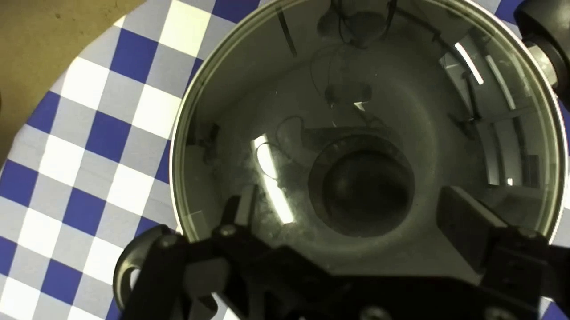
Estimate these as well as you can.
The z-distance from the camera to the lid seen at column 401, row 93 is 301 millimeters.
The distance from point column 148, row 19 to the lid seen at column 401, row 93 is 255 millimeters.
Point column 139, row 183 and point column 543, row 213 sit about 346 millimeters from each other.
In this image, the depth of point column 148, row 19 is roughly 324 millimeters.
